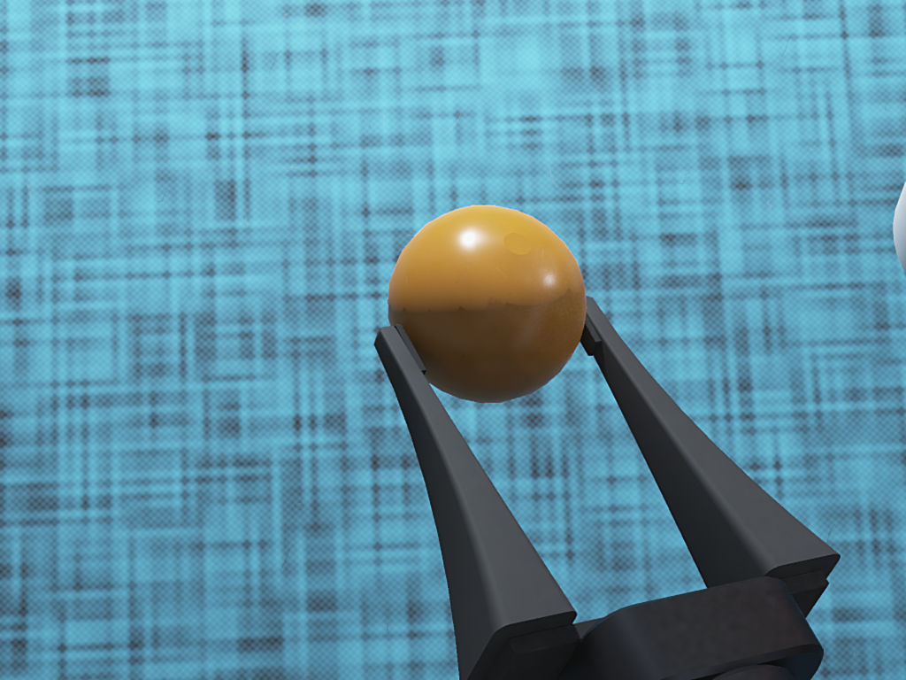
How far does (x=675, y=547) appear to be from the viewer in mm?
1138

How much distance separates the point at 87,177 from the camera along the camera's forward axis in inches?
46.61

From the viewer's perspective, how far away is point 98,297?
1.17 meters

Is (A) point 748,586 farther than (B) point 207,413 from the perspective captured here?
No

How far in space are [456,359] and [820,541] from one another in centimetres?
12.2

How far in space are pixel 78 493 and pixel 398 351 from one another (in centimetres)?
21.5

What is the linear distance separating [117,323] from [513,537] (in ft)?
0.94

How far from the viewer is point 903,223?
1151mm

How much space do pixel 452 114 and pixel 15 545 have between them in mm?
229

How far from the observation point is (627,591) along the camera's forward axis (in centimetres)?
113.2

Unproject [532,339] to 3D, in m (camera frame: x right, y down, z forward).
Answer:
(0.024, 0.000, 0.968)

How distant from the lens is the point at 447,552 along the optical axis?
93.7 cm

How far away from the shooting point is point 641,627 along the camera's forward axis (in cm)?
90.0

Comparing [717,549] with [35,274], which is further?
[35,274]

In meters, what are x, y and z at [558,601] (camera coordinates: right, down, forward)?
(0.030, 0.074, 0.908)

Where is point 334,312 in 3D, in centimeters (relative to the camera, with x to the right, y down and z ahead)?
(-4.3, -1.0, 116.7)

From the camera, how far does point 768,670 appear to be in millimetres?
903

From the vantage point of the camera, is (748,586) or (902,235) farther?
(902,235)

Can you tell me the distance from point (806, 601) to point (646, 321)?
0.23 meters

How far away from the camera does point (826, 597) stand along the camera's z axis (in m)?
1.13

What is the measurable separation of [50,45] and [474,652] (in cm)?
38.8
